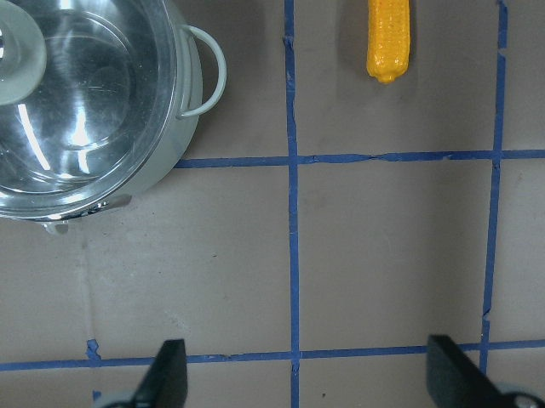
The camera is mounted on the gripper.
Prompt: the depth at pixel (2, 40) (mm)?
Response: Around 244mm.

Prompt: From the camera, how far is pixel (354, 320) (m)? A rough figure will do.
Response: Pixel (354, 320) sits about 0.48m away.

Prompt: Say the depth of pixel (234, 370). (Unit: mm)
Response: Looks like 482mm.

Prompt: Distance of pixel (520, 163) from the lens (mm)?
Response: 456mm, roughly.

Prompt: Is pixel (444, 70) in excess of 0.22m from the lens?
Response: yes

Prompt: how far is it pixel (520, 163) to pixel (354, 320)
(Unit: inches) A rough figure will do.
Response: Roughly 11in.

